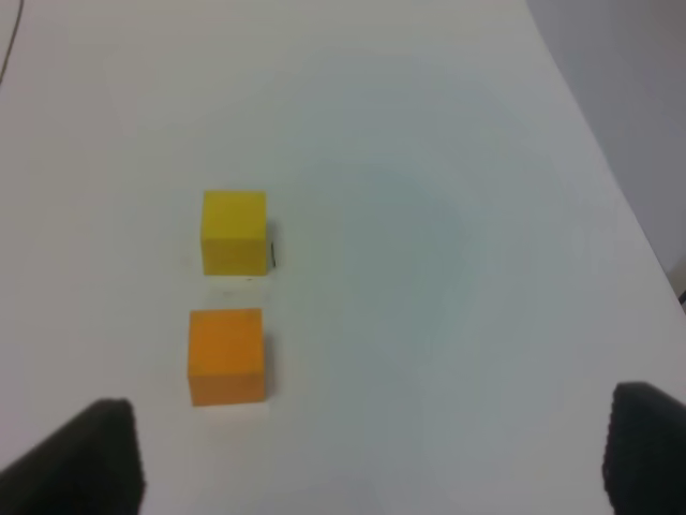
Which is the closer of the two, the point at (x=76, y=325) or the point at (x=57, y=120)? the point at (x=76, y=325)
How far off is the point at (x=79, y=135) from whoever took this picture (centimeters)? About 49.5 cm from the camera.
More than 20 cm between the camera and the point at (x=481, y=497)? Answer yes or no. yes
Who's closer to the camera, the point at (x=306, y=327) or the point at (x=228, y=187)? The point at (x=306, y=327) is nearer.
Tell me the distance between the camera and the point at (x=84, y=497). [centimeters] Approximately 9.7 cm.
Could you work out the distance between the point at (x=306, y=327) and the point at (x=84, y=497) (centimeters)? Around 32.3 cm, point to point.
